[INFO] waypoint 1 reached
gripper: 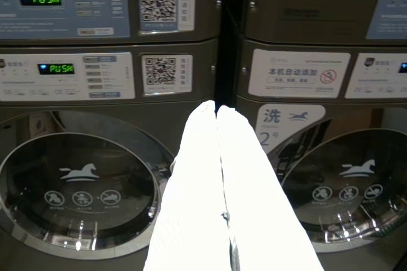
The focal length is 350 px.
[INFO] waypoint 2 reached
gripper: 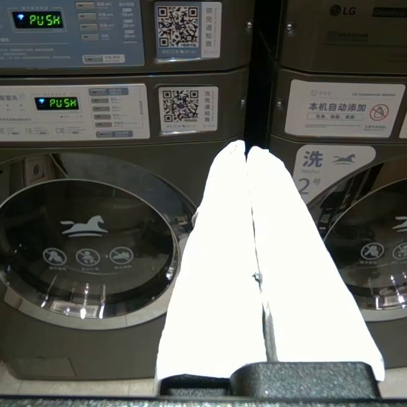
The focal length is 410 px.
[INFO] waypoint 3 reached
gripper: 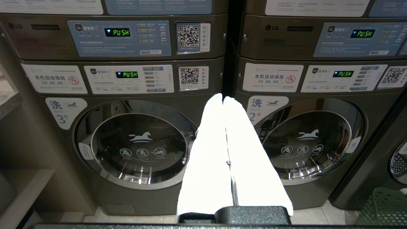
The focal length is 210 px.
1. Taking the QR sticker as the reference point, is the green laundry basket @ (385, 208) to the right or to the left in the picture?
right
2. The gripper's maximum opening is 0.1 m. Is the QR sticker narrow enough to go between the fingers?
yes
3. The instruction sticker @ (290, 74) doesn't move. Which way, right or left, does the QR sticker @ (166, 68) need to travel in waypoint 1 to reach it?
right
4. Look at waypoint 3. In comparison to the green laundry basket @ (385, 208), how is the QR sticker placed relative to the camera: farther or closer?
closer
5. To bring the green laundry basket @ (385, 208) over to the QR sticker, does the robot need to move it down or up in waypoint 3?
up
